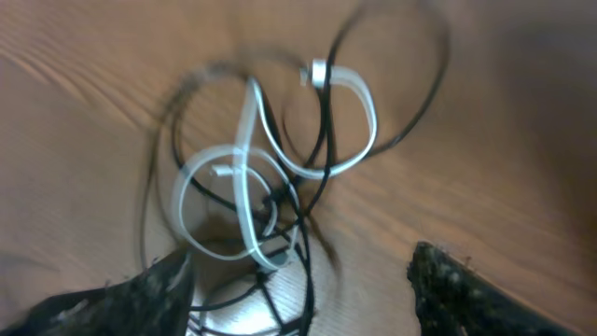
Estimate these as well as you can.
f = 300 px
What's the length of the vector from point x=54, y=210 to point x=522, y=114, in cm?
51.2 centimetres
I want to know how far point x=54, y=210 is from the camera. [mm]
352 millimetres
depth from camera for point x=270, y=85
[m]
0.325 metres
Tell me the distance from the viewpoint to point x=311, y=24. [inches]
12.8 inches
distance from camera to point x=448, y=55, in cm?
29.8 centimetres
